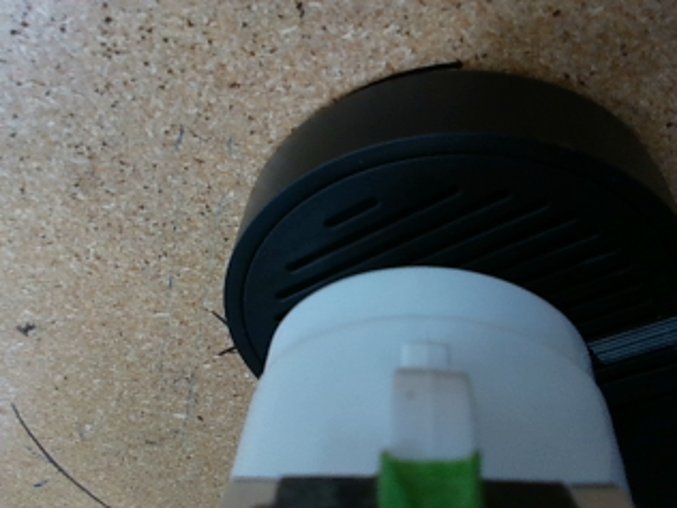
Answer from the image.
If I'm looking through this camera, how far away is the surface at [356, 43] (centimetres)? 15.2 centimetres.
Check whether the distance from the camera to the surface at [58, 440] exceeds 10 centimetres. Yes.
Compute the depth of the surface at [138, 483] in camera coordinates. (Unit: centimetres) 30.2 centimetres.
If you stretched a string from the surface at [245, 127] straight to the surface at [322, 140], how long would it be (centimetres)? 3.0 centimetres.
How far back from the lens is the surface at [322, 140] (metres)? 0.149 metres.
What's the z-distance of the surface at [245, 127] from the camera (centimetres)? 17.0 centimetres.
